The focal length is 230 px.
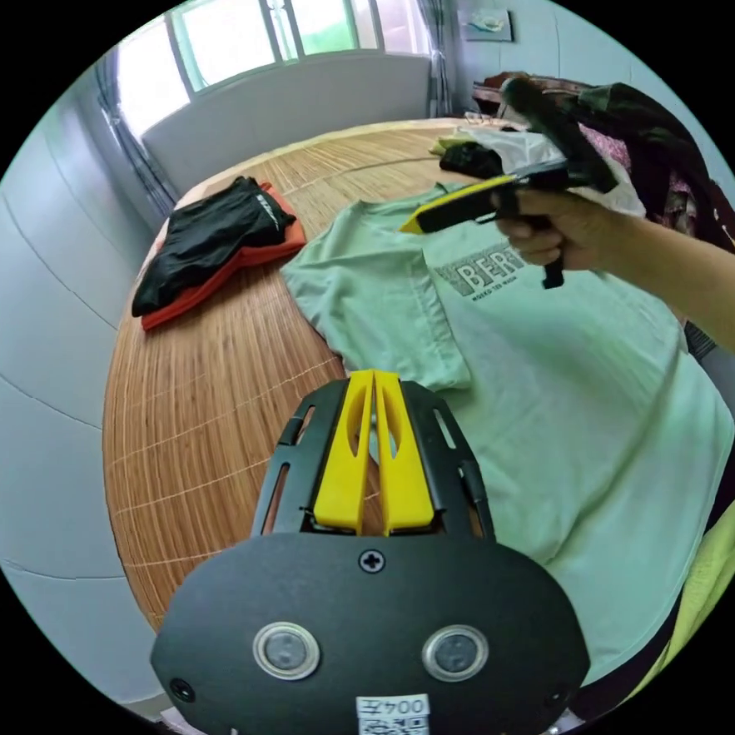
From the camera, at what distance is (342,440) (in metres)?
0.083

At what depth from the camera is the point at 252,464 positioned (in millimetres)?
187

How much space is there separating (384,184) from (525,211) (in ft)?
1.273

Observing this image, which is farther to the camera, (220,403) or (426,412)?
(220,403)

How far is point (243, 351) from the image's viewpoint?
0.813ft

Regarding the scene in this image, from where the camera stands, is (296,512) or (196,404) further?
(196,404)

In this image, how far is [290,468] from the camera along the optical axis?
0.235ft

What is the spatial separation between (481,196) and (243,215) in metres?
0.367

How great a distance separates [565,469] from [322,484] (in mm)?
202

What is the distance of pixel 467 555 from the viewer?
0.043 meters

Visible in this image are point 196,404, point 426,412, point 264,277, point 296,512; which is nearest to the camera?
point 296,512

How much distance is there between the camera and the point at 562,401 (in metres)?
0.169

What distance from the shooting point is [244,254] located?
0.296 meters

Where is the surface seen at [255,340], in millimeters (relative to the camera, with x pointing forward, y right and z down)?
(253, -128, -33)

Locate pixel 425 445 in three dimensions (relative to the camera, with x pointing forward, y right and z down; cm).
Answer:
(8.1, 2.1, 2.8)

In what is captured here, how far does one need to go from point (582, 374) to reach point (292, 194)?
0.610 m

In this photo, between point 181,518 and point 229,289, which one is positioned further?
point 229,289

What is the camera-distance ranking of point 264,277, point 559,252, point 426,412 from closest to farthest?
point 426,412
point 559,252
point 264,277

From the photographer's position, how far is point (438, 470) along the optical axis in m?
0.072

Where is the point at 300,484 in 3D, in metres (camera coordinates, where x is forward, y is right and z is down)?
(0.067, -0.021, 0.037)

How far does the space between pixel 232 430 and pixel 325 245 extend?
0.251 m

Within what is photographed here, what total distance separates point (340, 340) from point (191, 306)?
26.0 cm

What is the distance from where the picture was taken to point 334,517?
0.059 m
